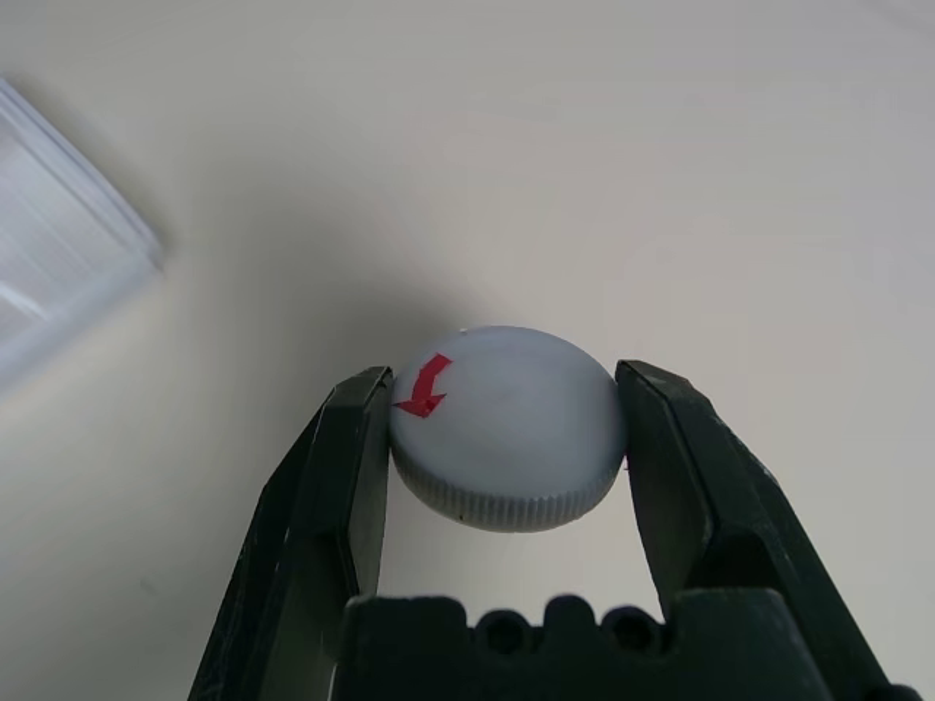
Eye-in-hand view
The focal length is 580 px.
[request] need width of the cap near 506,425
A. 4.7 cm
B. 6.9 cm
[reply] A
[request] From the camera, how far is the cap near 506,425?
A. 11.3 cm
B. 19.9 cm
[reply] A
